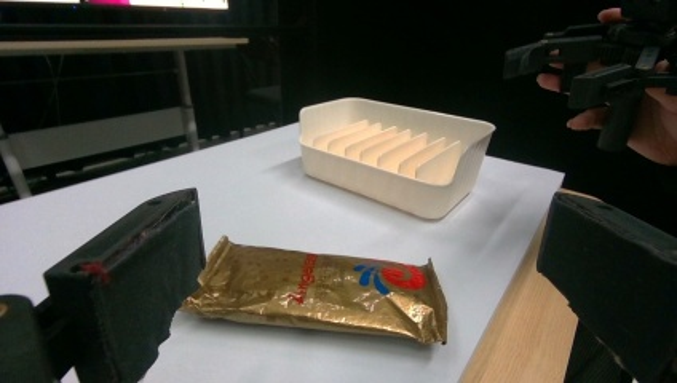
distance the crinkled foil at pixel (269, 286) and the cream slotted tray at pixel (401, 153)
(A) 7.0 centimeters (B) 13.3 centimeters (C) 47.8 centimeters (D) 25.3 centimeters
D
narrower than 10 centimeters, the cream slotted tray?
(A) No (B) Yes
A
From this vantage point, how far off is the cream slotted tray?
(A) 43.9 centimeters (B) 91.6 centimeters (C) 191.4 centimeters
A
